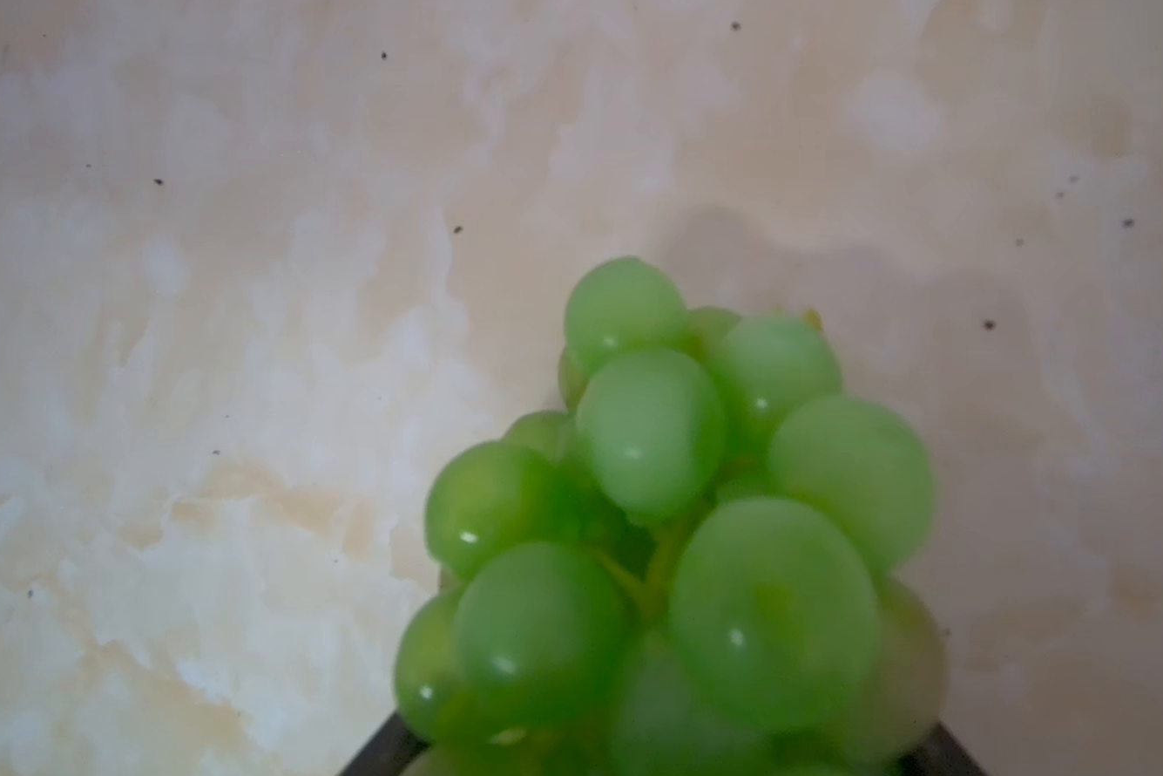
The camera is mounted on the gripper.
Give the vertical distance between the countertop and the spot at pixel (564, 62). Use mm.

It's 0 mm up.

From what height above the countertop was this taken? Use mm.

It's 108 mm up.

